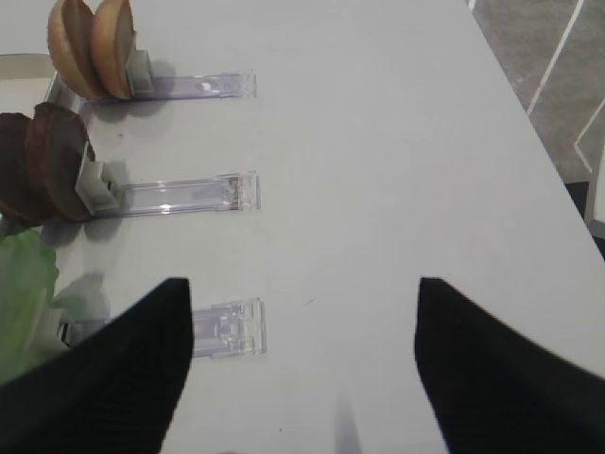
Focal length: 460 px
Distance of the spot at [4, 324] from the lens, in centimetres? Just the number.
23.3
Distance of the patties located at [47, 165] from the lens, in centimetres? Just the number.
29.0
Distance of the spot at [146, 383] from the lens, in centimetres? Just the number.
9.0
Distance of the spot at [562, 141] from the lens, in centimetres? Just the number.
152.1
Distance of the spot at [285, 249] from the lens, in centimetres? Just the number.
35.0
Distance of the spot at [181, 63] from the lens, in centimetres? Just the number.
48.9
